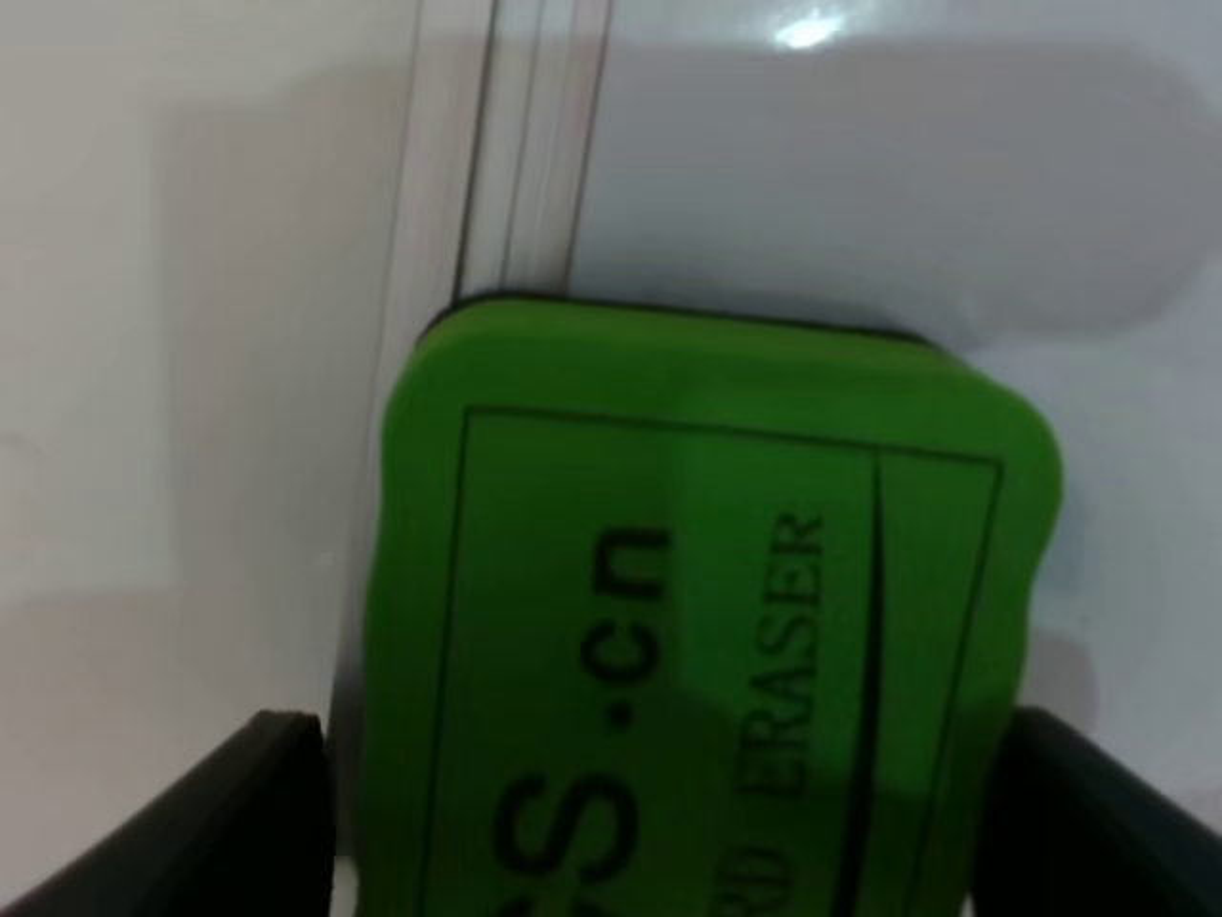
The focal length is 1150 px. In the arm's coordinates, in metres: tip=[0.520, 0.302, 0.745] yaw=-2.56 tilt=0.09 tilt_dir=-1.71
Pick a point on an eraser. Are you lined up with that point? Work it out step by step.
Eraser: at (707, 612)
Going straight down, the gripper lands at: (653, 746)
Offset right in the image ≈ 0.003 m
Offset up in the image ≈ 0.024 m
Image right, in the arm's axes = (cos(yaw), sin(yaw)) = (cos(-2.56), sin(-2.56)) = (-0.836, -0.549)
Image up, in the arm's axes = (-sin(yaw), cos(yaw)) = (0.549, -0.836)
Move = offset right × image right + offset up × image up = 0.003 × (-0.836, -0.549) + 0.024 × (0.549, -0.836) = (0.011, -0.022) m
Goal = tip + move = (0.520, 0.302) + (0.011, -0.022) = (0.531, 0.280) m
Distance to move = √(0.011² + (-0.022)²) = 0.025 m
Lined up (within 0.02 m)? 0.025 ≥ 0.02, so no
